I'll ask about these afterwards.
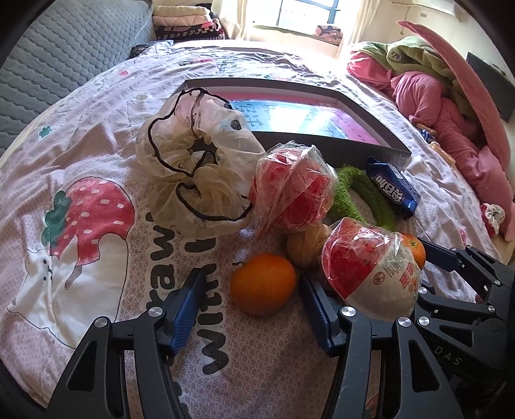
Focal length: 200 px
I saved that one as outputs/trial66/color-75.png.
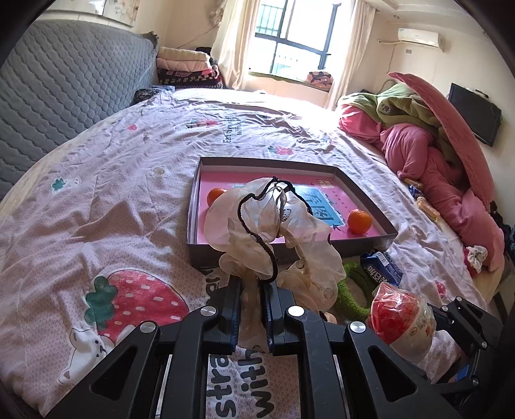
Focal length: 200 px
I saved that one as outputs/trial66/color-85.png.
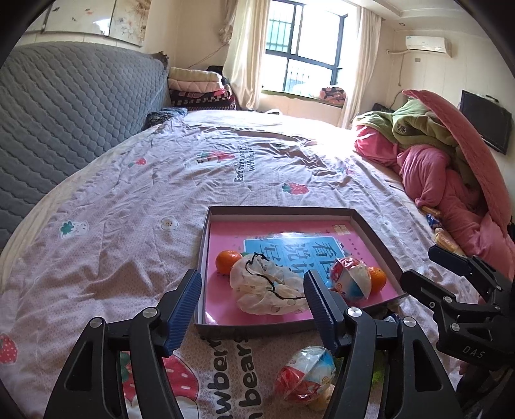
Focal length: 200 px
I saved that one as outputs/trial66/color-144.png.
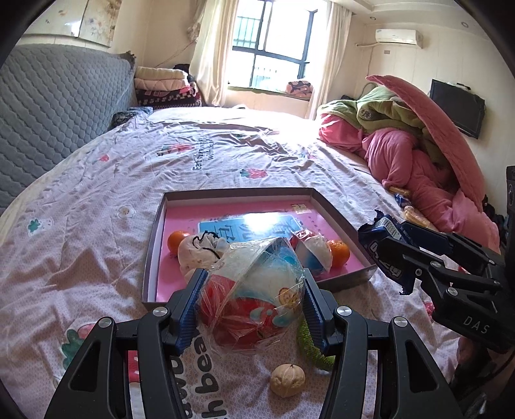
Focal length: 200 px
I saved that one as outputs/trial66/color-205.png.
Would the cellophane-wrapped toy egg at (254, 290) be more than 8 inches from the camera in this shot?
no

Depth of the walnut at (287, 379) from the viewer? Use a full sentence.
The walnut at (287, 379) has a depth from the camera of 5 inches.

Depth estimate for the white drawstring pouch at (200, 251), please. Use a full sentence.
In this image, the depth of the white drawstring pouch at (200, 251) is roughly 8 inches.

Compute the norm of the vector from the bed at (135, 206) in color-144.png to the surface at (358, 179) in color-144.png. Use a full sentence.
The bed at (135, 206) in color-144.png and the surface at (358, 179) in color-144.png sit about 25 inches from each other.

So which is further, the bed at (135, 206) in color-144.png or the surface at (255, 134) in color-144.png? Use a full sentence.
When the bed at (135, 206) in color-144.png and the surface at (255, 134) in color-144.png are compared by camera distance, the farther is the surface at (255, 134) in color-144.png.

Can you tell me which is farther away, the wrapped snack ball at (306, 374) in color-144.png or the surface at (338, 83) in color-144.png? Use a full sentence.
Looking at the wrapped snack ball at (306, 374) in color-144.png and the surface at (338, 83) in color-144.png, the one further back is the surface at (338, 83) in color-144.png.

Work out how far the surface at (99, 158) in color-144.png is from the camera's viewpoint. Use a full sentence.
The surface at (99, 158) in color-144.png has a depth from the camera of 23 inches.

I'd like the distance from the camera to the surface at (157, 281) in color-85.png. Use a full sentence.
Along the camera's viewing axis, the surface at (157, 281) in color-85.png is 7 inches out.

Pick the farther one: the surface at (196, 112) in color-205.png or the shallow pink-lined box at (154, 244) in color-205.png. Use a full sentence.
Comparing how far the surface at (196, 112) in color-205.png and the shallow pink-lined box at (154, 244) in color-205.png are from the camera, the farther is the surface at (196, 112) in color-205.png.

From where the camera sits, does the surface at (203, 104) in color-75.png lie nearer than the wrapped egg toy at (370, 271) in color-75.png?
no

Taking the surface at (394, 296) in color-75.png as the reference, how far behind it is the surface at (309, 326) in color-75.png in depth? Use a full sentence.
Depth-wise, the surface at (309, 326) in color-75.png exceeds the surface at (394, 296) in color-75.png by 1 inch.

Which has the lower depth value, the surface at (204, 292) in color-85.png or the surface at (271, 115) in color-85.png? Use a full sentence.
In the comparison between the surface at (204, 292) in color-85.png and the surface at (271, 115) in color-85.png, the closer to the camera is the surface at (204, 292) in color-85.png.

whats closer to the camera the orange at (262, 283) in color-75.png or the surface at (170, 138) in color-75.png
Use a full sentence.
Weighing the orange at (262, 283) in color-75.png against the surface at (170, 138) in color-75.png for camera distance, the nearer is the orange at (262, 283) in color-75.png.

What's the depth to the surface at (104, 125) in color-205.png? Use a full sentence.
Judging by eye, the surface at (104, 125) in color-205.png is 32 inches from the camera.

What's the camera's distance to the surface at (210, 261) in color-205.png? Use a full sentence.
From the lens, the surface at (210, 261) in color-205.png is about 7 inches away.

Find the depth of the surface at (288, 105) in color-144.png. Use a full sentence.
The distance from the camera to the surface at (288, 105) in color-144.png is 98 inches.

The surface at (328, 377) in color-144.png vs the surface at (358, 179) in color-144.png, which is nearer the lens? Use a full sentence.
Weighing the surface at (328, 377) in color-144.png against the surface at (358, 179) in color-144.png for camera distance, the nearer is the surface at (328, 377) in color-144.png.

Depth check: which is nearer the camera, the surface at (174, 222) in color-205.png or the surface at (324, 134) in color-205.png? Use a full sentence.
Between the surface at (174, 222) in color-205.png and the surface at (324, 134) in color-205.png, the one that comes first in depth is the surface at (174, 222) in color-205.png.

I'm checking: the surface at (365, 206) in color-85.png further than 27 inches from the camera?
no

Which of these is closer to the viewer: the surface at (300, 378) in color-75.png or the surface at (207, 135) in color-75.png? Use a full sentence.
Looking at the surface at (300, 378) in color-75.png and the surface at (207, 135) in color-75.png, the camera sits closer to the surface at (300, 378) in color-75.png.

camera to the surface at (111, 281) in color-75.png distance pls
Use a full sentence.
The z-distance from the camera to the surface at (111, 281) in color-75.png is 4 inches.

